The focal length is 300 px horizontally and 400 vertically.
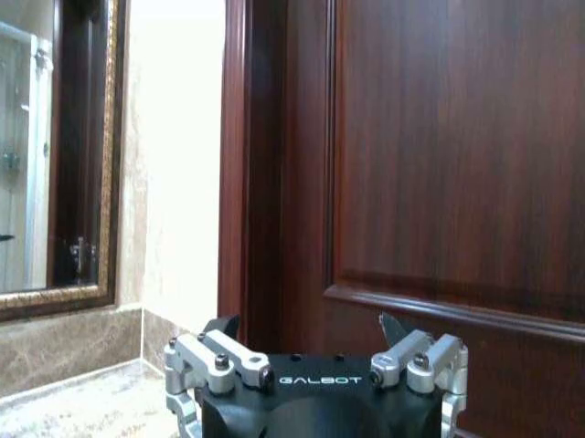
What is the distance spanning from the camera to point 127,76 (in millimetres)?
845

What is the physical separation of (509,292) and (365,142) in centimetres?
29.4

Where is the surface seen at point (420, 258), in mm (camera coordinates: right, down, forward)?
(212, 47, 493)

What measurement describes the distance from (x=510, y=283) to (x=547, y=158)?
0.135 metres

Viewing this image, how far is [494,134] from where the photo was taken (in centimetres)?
43.2

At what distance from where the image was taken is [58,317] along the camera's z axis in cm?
71.9

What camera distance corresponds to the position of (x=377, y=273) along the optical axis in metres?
0.538

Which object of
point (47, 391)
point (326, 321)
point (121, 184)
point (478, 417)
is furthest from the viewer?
point (121, 184)

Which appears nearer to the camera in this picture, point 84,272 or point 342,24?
point 342,24

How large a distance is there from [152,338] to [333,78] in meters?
0.699

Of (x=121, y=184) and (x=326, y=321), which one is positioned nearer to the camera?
(x=326, y=321)

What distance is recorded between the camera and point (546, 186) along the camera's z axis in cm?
39.2

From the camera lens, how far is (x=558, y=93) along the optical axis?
0.389 metres

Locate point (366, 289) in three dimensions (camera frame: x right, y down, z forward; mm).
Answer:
(136, 96, 552)

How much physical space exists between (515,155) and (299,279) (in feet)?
1.362

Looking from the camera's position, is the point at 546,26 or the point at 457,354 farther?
the point at 546,26

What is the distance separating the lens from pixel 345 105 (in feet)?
1.949

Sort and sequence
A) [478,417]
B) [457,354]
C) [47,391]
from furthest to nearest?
[47,391] → [478,417] → [457,354]

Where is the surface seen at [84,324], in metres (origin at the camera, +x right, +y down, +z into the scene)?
(-0.536, 0.199, 0.757)

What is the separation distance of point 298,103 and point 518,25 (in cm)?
39.9

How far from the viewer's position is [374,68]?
1.828ft

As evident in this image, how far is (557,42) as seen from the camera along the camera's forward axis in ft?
1.285

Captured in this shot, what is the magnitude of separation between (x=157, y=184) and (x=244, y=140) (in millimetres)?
402
